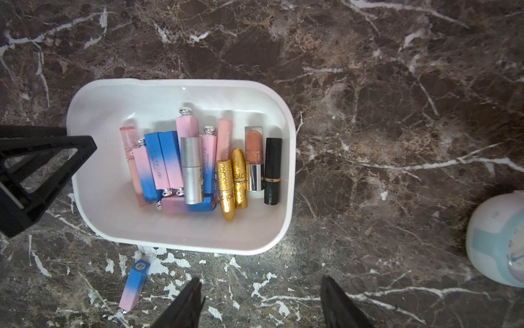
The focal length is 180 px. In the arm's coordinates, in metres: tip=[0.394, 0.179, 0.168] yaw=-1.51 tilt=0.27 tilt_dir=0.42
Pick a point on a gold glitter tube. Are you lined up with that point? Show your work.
Gold glitter tube: at (224, 173)
Spot straight below the gripper: (272, 184)
Offset right in the picture ≈ -0.057 m
Offset up in the picture ≈ 0.013 m
Picture right, in the arm's axes = (cos(yaw), sin(yaw)) = (cos(-1.51), sin(-1.51)) = (0.061, -0.998)
Picture up, in the arm's axes = (-sin(yaw), cos(yaw)) = (0.998, 0.061)
Move = offset right × picture right + offset up × picture up = -0.057 × (0.061, -0.998) + 0.013 × (0.998, 0.061) = (0.009, 0.058) m
Goal = tip + move = (0.394, 0.179) + (0.009, 0.058) = (0.403, 0.237) m
Length of the move = √(0.009² + 0.058²) = 0.059 m
Lined up (within 0.02 m)? 0.059 ≥ 0.02, so no
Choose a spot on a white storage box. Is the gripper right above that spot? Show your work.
White storage box: at (110, 104)
Spot straight below the gripper: (272, 184)
Offset right in the picture ≈ -0.194 m
Offset up in the picture ≈ 0.089 m
Picture right, in the arm's axes = (cos(yaw), sin(yaw)) = (cos(-1.51), sin(-1.51)) = (0.061, -0.998)
Picture up, in the arm's axes = (-sin(yaw), cos(yaw)) = (0.998, 0.061)
Move = offset right × picture right + offset up × picture up = -0.194 × (0.061, -0.998) + 0.089 × (0.998, 0.061) = (0.077, 0.199) m
Goal = tip + move = (0.394, 0.179) + (0.077, 0.199) = (0.471, 0.378) m
Length of the move = √(0.077² + 0.199²) = 0.213 m
Lined up (within 0.02 m)? 0.213 ≥ 0.02, so no
